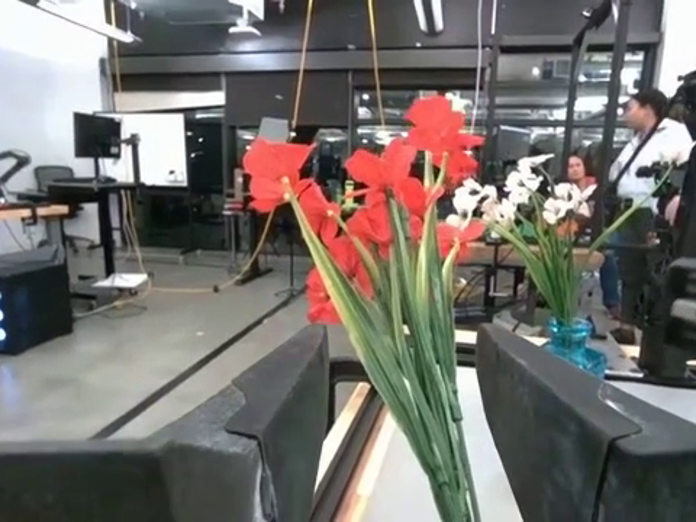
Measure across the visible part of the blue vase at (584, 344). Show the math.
Physical size: about 6.6 cm
Endpoints: (548, 326), (604, 354)
Apparent size = sqrt((604 - 548)^2 + (354 - 326)^2) = 63 px
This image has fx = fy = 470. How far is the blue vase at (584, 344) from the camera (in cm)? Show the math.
Distance from the camera = focal length * physical size / apparent size = 470 * 6.6 / 63 = 49.2 cm
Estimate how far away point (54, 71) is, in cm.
426.9
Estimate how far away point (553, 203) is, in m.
0.461
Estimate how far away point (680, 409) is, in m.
0.563
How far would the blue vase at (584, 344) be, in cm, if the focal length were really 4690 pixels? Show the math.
Distance from the camera = focal length * physical size / apparent size = 4690 * 6.6 / 63 = 491.3 cm
